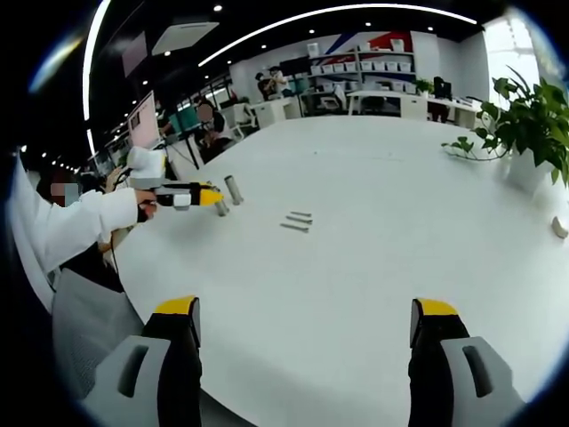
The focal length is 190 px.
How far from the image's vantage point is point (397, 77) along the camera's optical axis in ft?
10.496

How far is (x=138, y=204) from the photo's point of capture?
244 mm

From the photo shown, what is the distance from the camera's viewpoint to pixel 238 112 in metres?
2.792

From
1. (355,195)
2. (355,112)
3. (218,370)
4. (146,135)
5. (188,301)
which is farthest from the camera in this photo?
(355,112)

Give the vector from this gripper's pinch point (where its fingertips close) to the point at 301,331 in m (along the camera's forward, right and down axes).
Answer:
(0.053, 0.002, 0.062)

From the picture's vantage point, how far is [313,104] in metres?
4.013

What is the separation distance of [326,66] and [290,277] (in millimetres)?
5515

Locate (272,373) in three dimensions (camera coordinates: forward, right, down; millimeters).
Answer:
(144, -25, 161)

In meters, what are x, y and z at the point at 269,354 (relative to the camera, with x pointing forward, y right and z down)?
(0.161, -0.028, 0.147)

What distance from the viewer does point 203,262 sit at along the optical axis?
0.939 feet

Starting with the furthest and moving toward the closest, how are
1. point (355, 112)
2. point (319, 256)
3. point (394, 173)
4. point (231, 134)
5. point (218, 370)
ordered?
point (355, 112) > point (231, 134) > point (394, 173) > point (319, 256) > point (218, 370)

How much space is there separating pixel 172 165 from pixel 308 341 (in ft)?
7.568

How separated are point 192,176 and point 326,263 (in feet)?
2.108

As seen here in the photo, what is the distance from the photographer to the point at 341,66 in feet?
11.986

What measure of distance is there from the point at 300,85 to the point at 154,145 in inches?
144.95

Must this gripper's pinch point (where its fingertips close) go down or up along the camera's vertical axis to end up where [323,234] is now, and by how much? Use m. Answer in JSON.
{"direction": "up", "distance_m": 0.035}

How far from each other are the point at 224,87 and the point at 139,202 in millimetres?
6431

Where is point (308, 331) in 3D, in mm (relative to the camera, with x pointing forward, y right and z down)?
(177, 13, 123)

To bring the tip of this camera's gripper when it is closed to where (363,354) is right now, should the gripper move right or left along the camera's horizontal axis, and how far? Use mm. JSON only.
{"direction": "right", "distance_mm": 63}

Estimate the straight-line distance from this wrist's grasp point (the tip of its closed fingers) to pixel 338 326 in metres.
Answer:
0.084

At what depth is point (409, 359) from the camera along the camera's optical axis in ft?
0.399

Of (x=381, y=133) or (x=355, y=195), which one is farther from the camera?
(x=381, y=133)

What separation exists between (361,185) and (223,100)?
627.4 centimetres

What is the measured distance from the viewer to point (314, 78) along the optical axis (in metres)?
4.179

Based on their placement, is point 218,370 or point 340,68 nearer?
point 218,370

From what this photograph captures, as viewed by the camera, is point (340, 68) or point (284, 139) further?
point (340, 68)

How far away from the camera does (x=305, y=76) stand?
4.200 meters
